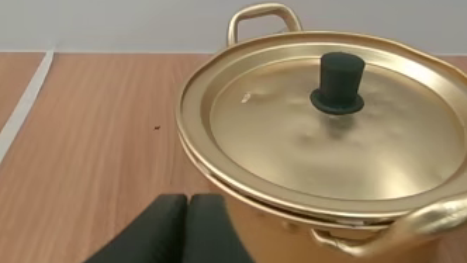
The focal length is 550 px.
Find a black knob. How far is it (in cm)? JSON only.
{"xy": [338, 85], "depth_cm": 27.5}
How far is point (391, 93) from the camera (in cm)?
30.3
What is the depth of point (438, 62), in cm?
33.1
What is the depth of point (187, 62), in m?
0.485
